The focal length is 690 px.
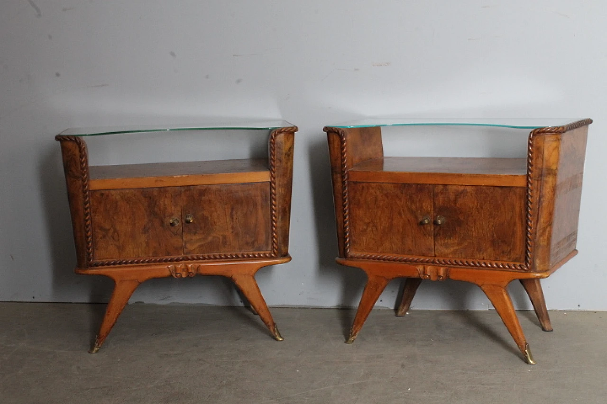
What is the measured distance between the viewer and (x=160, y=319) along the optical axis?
9.43ft

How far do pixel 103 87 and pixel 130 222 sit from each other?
2.53 feet

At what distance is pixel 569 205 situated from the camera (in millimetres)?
2393

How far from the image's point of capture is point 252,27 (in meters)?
2.81

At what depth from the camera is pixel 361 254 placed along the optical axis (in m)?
2.48

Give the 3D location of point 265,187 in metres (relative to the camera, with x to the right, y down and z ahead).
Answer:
(-0.14, -0.05, 2.48)

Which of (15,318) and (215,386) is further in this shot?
(15,318)

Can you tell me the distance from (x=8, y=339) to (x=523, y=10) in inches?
92.3

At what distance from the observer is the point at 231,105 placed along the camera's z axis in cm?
288

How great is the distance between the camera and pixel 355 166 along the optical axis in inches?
99.0

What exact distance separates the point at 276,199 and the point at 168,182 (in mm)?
387

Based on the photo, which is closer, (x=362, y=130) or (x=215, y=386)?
(x=215, y=386)

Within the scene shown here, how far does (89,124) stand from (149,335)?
95 centimetres

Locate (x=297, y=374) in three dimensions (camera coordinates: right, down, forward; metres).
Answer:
(-0.02, 0.57, 2.29)

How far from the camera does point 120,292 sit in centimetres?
253

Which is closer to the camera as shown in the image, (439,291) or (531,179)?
(531,179)

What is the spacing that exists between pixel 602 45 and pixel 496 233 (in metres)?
0.89

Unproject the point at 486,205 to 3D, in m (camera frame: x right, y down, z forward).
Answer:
(0.60, 0.01, 2.26)

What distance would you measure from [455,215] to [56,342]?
157cm

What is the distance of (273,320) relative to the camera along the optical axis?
103 inches

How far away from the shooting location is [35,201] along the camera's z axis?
10.1 feet
